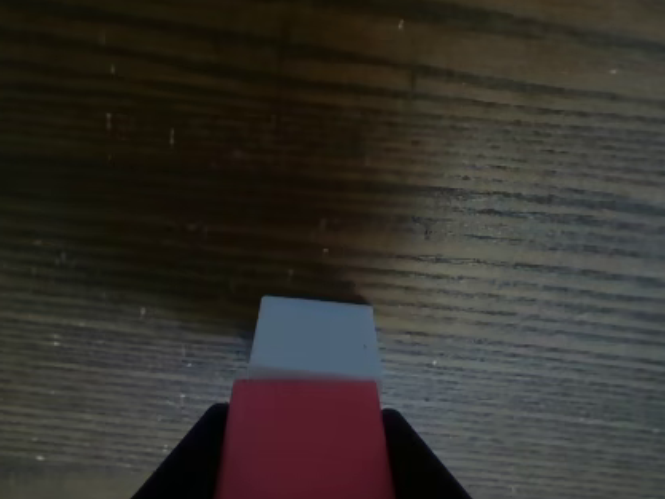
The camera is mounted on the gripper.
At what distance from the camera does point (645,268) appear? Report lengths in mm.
120
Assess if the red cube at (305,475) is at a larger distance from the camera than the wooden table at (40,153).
No.
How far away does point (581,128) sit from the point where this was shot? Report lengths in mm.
106
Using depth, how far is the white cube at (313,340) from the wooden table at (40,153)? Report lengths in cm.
6.9
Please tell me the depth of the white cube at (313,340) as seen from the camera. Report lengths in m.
0.105
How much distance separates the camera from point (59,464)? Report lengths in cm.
14.2
